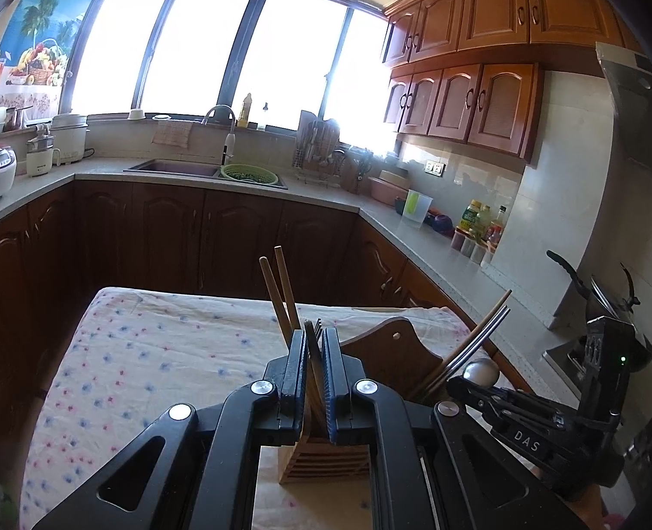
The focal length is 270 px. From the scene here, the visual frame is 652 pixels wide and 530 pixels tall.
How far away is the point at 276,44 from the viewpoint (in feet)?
4.427

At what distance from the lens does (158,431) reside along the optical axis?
5.1cm

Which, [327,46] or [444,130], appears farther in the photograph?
[327,46]

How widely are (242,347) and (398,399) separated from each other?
0.336 metres

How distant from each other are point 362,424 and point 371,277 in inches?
41.18

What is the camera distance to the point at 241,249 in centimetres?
121.9

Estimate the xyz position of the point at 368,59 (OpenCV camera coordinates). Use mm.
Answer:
(343, -1531, 1543)

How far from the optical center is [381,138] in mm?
1851

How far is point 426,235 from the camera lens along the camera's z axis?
113.7cm

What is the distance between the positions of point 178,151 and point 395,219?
4.313 feet

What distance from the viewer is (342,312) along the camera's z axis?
514 millimetres

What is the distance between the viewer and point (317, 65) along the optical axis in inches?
58.96

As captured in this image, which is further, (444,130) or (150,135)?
(150,135)

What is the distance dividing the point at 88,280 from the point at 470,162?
220.6cm

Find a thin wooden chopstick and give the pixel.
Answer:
(313,352)

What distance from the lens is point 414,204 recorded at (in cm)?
118.2

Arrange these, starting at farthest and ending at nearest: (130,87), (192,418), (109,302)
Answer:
(130,87), (109,302), (192,418)

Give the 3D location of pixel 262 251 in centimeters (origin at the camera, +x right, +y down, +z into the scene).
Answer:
(-30.3, -6.5, 125.4)
